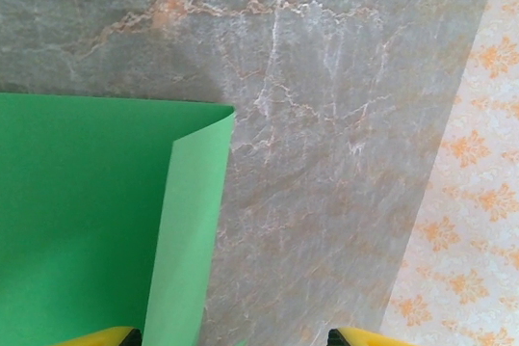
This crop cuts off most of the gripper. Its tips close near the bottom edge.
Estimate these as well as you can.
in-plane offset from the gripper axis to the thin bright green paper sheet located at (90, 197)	0.044 m left; 0.024 m up
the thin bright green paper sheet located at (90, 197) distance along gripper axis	0.034 m
